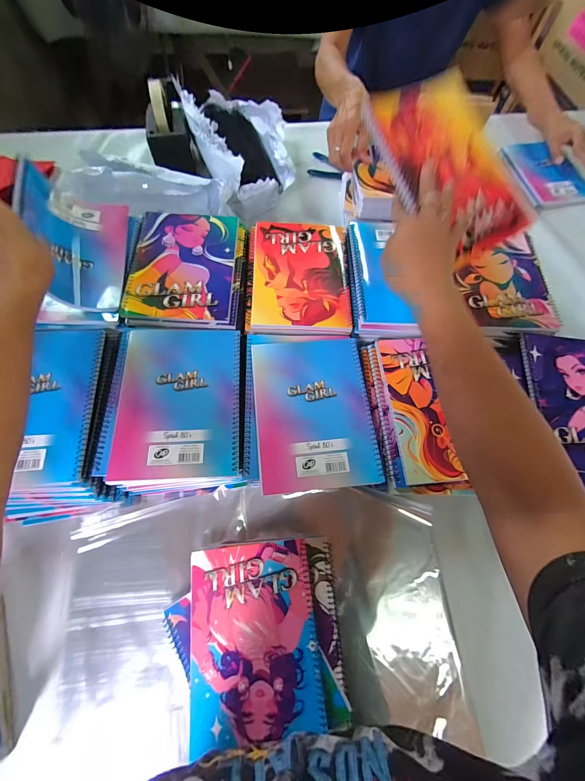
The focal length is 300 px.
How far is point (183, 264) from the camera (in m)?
0.446
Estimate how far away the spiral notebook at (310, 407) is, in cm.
38.7
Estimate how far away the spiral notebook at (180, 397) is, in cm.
38.2
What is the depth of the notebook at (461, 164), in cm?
34.8
